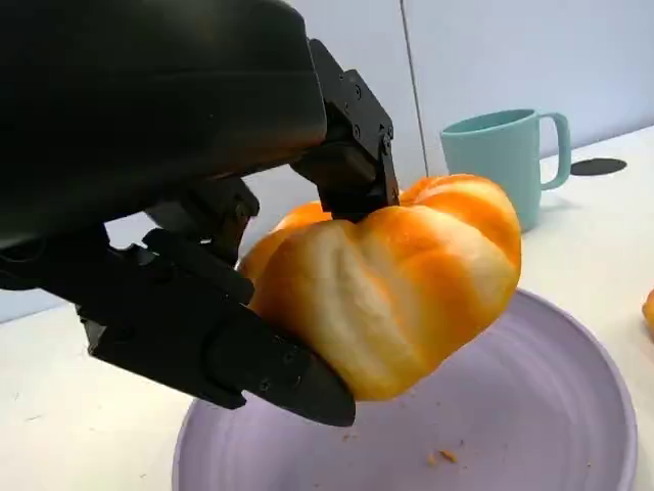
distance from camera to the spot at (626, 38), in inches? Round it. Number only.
18
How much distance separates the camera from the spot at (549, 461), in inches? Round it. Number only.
6
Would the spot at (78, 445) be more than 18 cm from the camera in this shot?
yes
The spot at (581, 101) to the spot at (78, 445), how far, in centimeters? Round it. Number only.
60
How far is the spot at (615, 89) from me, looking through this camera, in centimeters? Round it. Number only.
48
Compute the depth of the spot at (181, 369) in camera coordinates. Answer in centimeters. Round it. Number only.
8
